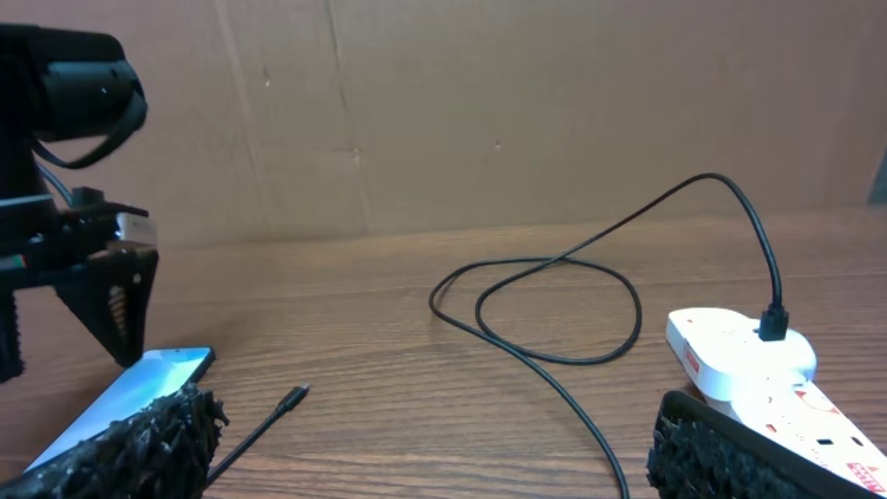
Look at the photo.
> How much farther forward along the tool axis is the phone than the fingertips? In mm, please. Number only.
248
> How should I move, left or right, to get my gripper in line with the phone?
left
